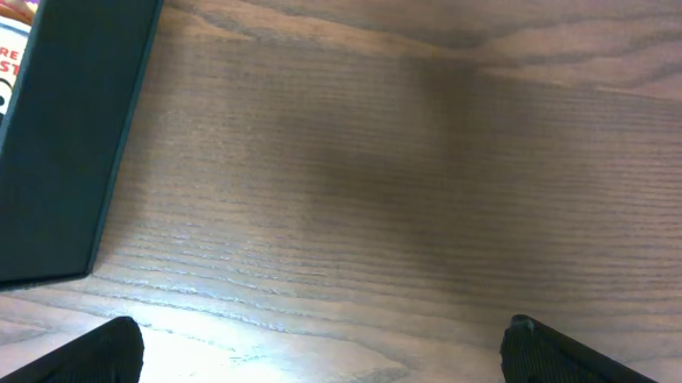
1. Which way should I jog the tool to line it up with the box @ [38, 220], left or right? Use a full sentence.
The lateral correction needed for the box @ [38, 220] is to the left.
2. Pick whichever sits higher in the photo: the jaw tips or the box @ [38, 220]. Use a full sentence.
In the photo, the box @ [38, 220] appears higher than the jaw tips.
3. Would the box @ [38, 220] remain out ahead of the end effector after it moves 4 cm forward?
Yep
